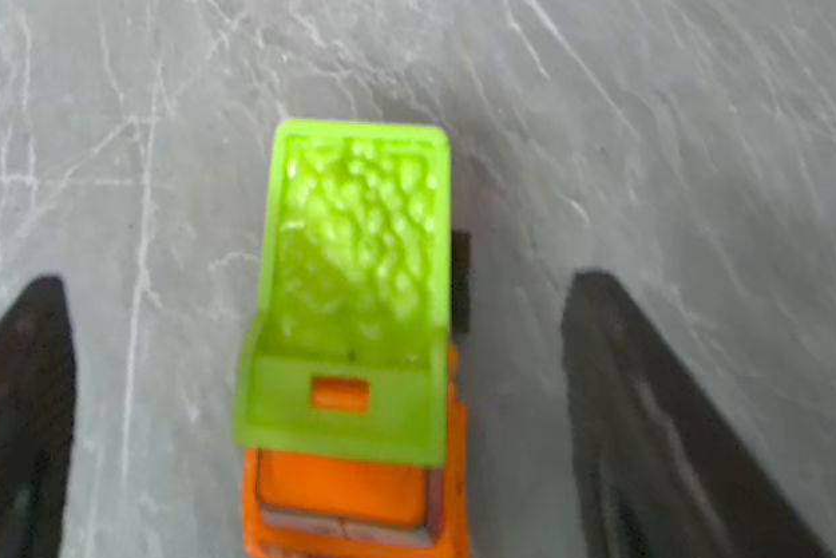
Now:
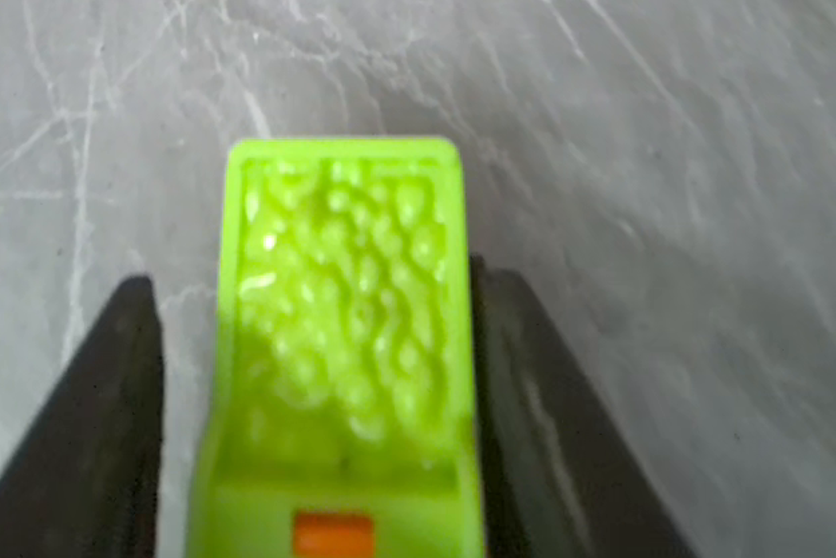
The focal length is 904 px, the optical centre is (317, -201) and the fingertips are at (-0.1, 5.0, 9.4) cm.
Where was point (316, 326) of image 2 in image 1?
[335, 254]
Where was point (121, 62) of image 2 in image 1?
[177, 79]
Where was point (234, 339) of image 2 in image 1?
[274, 264]
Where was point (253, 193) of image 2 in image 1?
[293, 160]
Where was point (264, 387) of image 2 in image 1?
[295, 297]
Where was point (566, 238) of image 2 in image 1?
[529, 215]
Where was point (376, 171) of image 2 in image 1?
[386, 149]
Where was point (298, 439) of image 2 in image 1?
[318, 333]
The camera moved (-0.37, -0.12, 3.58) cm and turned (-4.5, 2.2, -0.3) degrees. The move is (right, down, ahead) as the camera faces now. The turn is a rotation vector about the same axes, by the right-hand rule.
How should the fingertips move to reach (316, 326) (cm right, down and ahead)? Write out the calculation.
Match in image 1: (335, 254)
Lens distortion: small
Corrected for the turn = (335, 254) rotated by (4.5, -2.2, 0.3) degrees = (298, 168)
Parallax in y = 168 - 326 = -158 px
Pixels from centre = 168 - (-201) = 369 px
Depth = (focal length * move down - pixels from centre * move ahead) / parallax = (904 * (-0.12) - 369 * 3.58) / (-158) = (-108.48 - 1321.02) / (-158) = -1429.5 / (-158) = 9.0 cm
Right of the camera: about 0.0 cm
Down from the camera: about 4.9 cm
Offset = (right, down, depth) - fingertips = (0.0, 4.9, 9.0) - (-0.1, 5.0, 9.4) = (0.1, -0.1, -0.4) cm
Between the fingers? yes
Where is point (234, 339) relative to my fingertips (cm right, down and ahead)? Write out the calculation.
Match in image 1: (274, 264)
Lens distortion: small
Corrected for the turn = (274, 264) rotated by (4.5, -2.2, 0.3) degrees = (239, 178)
Parallax in y = 178 - 339 = -161 px
Pixels from centre = 178 - (-201) = 379 px
Depth = (focal length * move down - pixels from centre * move ahead) / parallax = (904 * (-0.12) - 379 * 3.58) / (-161) = (-108.48 - 1356.82) / (-161) = -1465.3 / (-161) = 9.1 cm
Right of the camera: about -0.8 cm
Down from the camera: about 5.1 cm
Offset = (right, down, depth) - fingertips = (-0.8, 5.1, 9.1) - (-0.1, 5.0, 9.4) = (-0.7, 0.1, -0.3) cm
Between the fingers? yes
